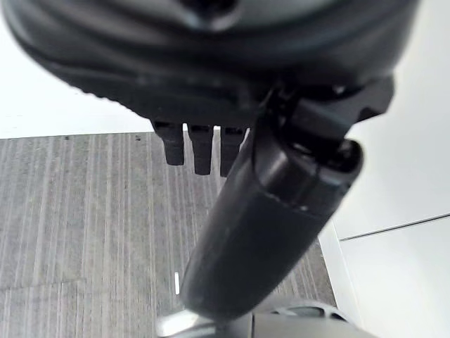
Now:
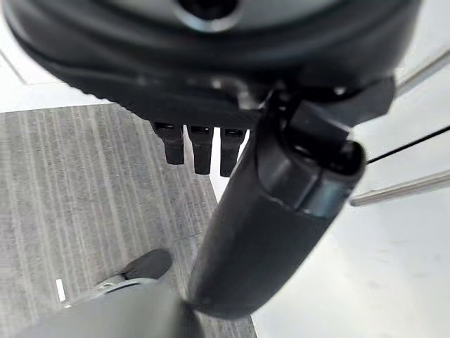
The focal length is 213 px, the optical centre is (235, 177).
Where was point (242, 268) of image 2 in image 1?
on the gripper
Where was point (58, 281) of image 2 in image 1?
[176, 274]
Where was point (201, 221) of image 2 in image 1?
hidden
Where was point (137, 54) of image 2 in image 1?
on the gripper
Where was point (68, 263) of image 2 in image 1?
[184, 259]
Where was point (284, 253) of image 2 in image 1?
on the gripper
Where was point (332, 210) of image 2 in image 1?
on the gripper
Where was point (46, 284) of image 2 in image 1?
[166, 275]
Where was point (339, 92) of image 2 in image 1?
on the gripper
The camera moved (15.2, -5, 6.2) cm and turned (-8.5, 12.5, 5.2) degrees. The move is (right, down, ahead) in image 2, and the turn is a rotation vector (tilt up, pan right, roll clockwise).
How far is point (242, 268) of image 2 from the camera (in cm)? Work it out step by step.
Same point in image 1: it moves with the camera, so can't triangulate
Depth by eye ≈ 6.5 cm
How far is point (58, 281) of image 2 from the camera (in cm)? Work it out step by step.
Same point in image 1: (176, 274)
Lens distortion: small
Without the rotation = (176, 274) rotated by (8.5, -12.5, -5.2) degrees = (135, 251)
Parallax in x = 135 - 58 = 77 px
Pixels from centre = 135 - 235 = -100 px
Depth = (focal length · move right - pixels from centre · move ahead) / parallax = (213 · 15.2 - (-100) · 6.2) / 77 = (3237.6 - (-620)) / 77 = 3857.6 / 77 = 50.1 cm
